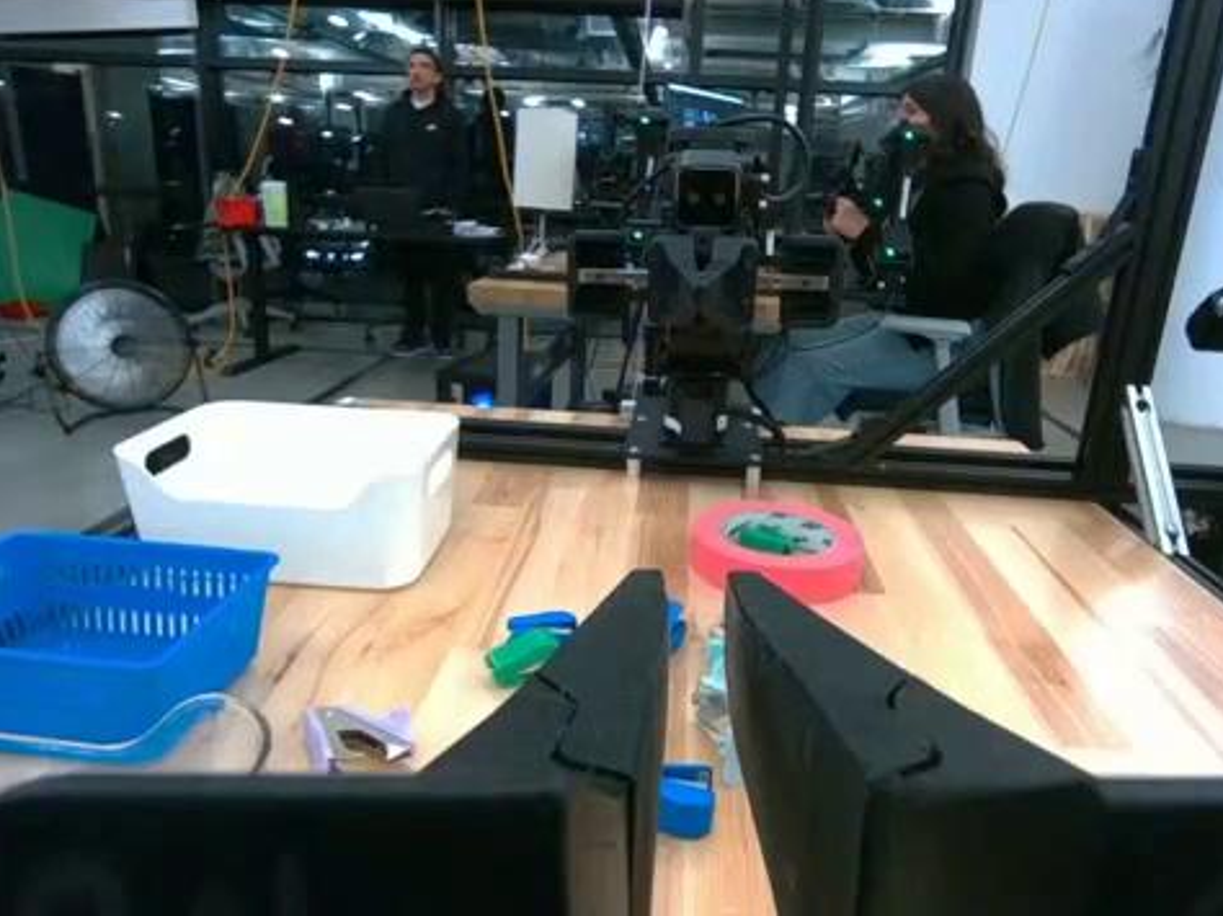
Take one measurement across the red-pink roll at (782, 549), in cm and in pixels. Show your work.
Physical size ≈ 11.6 cm
Edges: (691, 532), (864, 566)
Size in the image = √((864 - 691)² + (566 - 532)²) = 176 px
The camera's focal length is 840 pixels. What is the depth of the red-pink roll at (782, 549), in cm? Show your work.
Distance = focal length · physical size / size in the image = 840 · 11.6 / 176 = 55.4 cm
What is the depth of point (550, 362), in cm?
269.7
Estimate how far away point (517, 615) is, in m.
0.51
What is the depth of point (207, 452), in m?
0.61
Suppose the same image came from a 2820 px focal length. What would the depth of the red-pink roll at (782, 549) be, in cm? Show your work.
Distance = focal length · physical size / size in the image = 2820 · 11.6 / 176 = 185.9 cm
